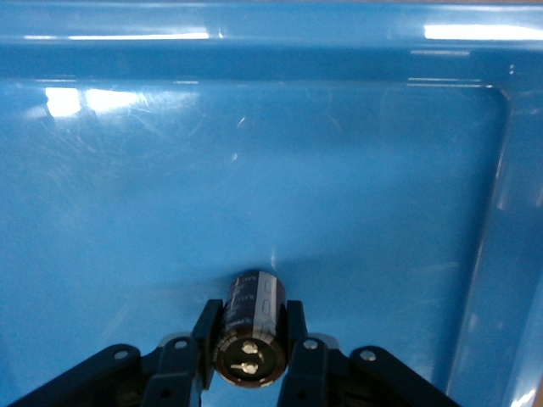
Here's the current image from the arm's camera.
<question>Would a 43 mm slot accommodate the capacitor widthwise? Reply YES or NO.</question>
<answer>YES</answer>
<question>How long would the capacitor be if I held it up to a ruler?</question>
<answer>close to 53 mm</answer>
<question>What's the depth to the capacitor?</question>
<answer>It's roughly 123 mm from the lens.</answer>
